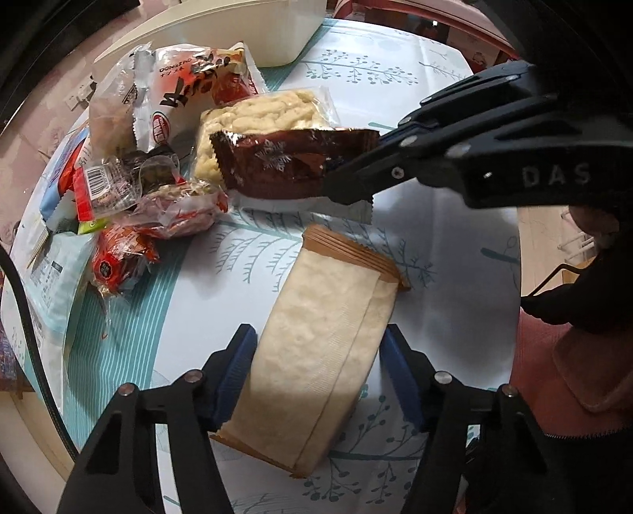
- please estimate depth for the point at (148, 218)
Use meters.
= 0.115
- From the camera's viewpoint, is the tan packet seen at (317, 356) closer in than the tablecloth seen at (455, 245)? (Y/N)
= Y
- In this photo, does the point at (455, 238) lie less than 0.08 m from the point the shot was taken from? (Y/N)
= N
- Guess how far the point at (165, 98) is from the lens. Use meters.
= 0.114
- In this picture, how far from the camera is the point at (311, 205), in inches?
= 5.3
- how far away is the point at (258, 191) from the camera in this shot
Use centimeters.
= 12.9
